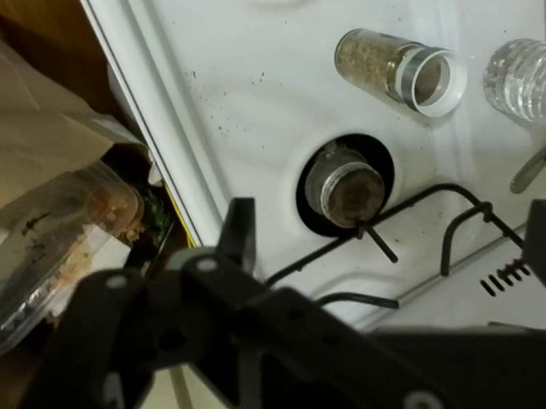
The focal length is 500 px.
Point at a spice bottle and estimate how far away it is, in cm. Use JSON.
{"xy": [392, 67], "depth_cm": 34.1}
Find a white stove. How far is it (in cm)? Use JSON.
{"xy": [276, 53], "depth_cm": 38.2}
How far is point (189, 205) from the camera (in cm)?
37.7
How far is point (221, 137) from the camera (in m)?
0.389
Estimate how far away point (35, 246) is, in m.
0.551
